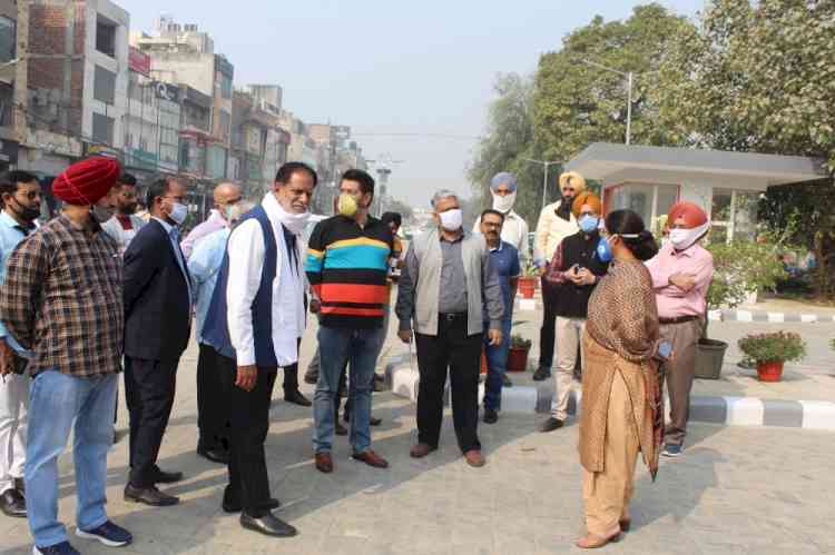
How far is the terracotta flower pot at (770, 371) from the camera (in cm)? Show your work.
Opposite edges: (756, 370), (783, 370)
True span ~ 28.0 cm
Apparent span = 783 - 756 = 27 px
Focal length ~ 760 px
Depth = focal length * true span / apparent span = 760 * 28.0 / 27 = 788.1 cm
